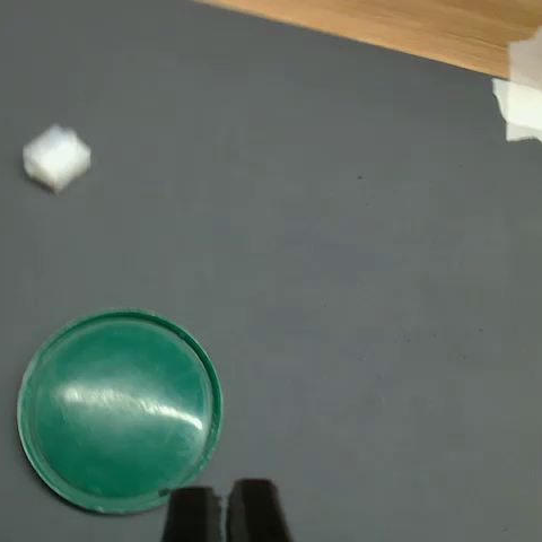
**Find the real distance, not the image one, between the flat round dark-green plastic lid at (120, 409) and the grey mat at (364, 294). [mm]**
approximately 135 mm

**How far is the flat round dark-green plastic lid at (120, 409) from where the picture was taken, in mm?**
approximately 301 mm

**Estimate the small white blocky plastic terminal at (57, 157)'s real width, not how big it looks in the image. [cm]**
approximately 3.3 cm

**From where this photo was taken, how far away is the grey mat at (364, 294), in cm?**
approximately 34.6 cm

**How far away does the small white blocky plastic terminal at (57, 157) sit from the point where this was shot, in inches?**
approximately 13.6 in

